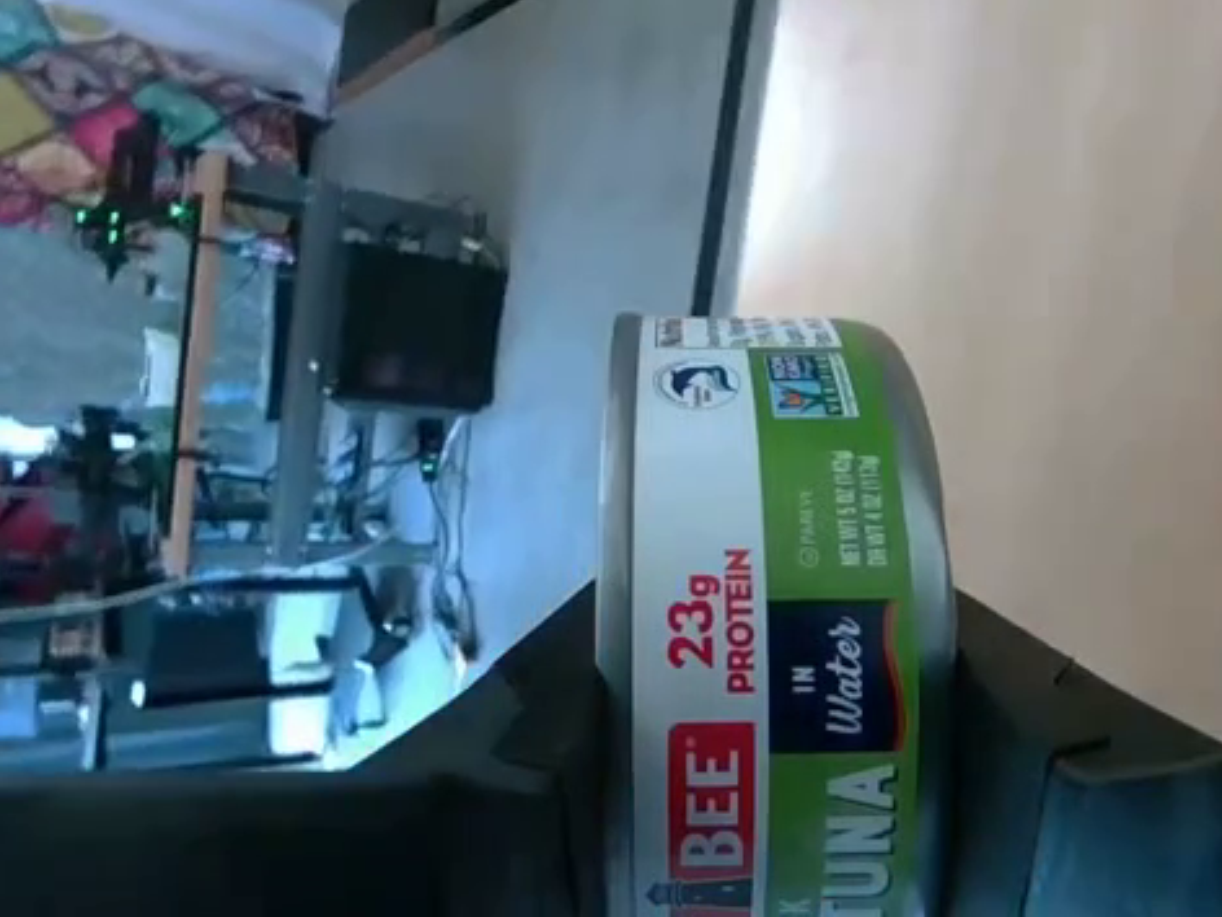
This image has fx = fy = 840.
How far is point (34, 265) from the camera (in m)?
3.764
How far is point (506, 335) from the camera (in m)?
2.716
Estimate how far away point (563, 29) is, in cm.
252.5
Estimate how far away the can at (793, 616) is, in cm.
7.8
